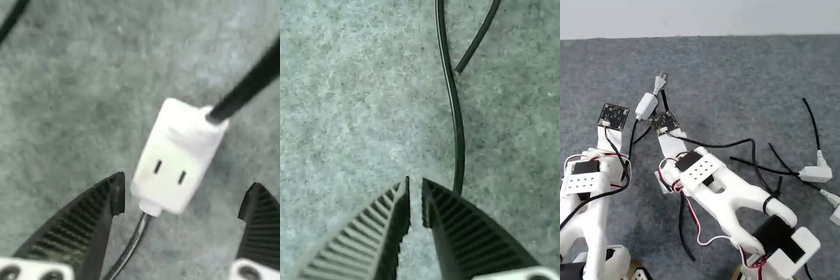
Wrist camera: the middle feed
Query: does the camera sit more than 30 cm from the point at (537, 57)
True or false?
Result: False
Query: does the camera sit more than 7 cm from the point at (283, 39)
True or false?
Result: True
Query: does the camera sit more than 30 cm from the point at (316, 150)
True or false?
Result: False
Query: does the camera sit more than 8 cm from the point at (466, 154)
True or false?
Result: True
Query: does the camera sit more than 22 cm from the point at (464, 173)
True or false?
Result: False
Query: does the camera sit more than 20 cm from the point at (551, 266)
True or false?
Result: False
Query: The point at (464, 173) from the point at (316, 150), distance? (Unit: cm)
Result: 7.0 cm
